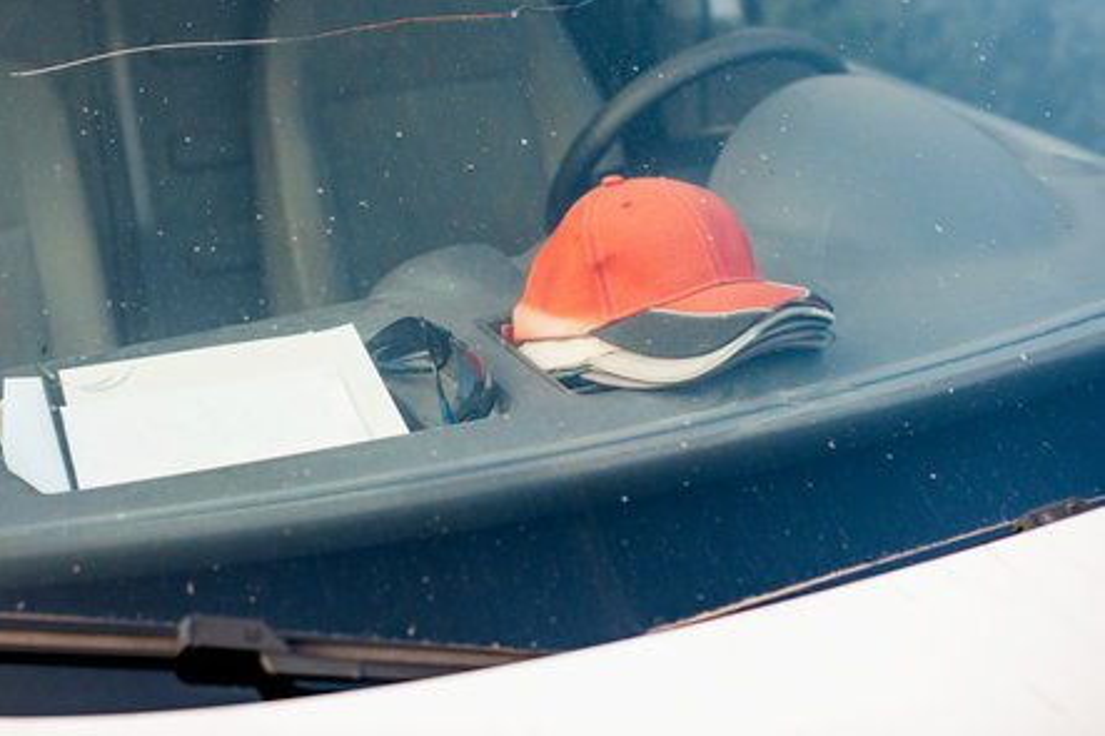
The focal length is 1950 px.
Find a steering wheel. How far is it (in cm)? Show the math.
Location: (667, 88)
Endpoints: (550, 185), (801, 33)
Span in pixels = √((801 - 550)² + (185 - 33)²) = 293 px
Actual span ≈ 27.2 cm
Distance from the camera = focal length · actual span / span in pixels = 1950 · 27.2 / 293 = 181.0 cm
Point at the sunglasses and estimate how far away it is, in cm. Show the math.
Location: (440, 363)
Endpoints: (375, 335), (487, 412)
Span in pixels = √((487 - 375)² + (412 - 335)²) = 136 px
Actual span ≈ 11.3 cm
Distance from the camera = focal length · actual span / span in pixels = 1950 · 11.3 / 136 = 162.0 cm
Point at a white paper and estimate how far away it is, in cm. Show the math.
Location: (223, 407)
Endpoints: (66, 427), (382, 385)
Span in pixels = √((382 - 66)² + (427 - 385)²) = 319 px
Actual span ≈ 25.5 cm
Distance from the camera = focal length · actual span / span in pixels = 1950 · 25.5 / 319 = 155.9 cm
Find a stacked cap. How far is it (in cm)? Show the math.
Location: (657, 290)
Endpoints: (527, 283), (829, 308)
Span in pixels = √((829 - 527)² + (308 - 283)²) = 303 px
Actual span ≈ 25.7 cm
Distance from the camera = focal length · actual span / span in pixels = 1950 · 25.7 / 303 = 165.4 cm
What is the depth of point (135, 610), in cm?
138.5
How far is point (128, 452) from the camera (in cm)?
150.8
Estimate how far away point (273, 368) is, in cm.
159.4
